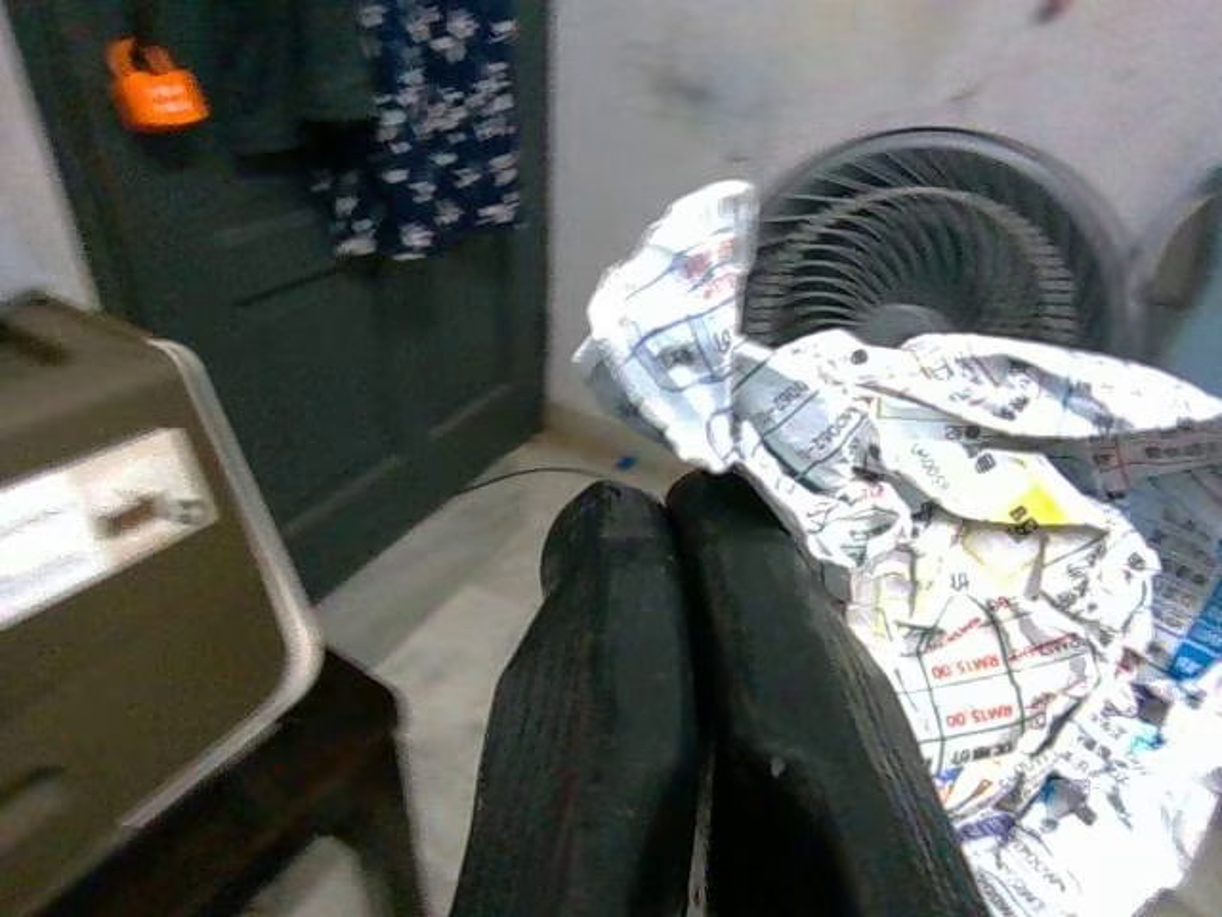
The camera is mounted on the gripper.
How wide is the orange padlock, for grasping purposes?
About 70 mm
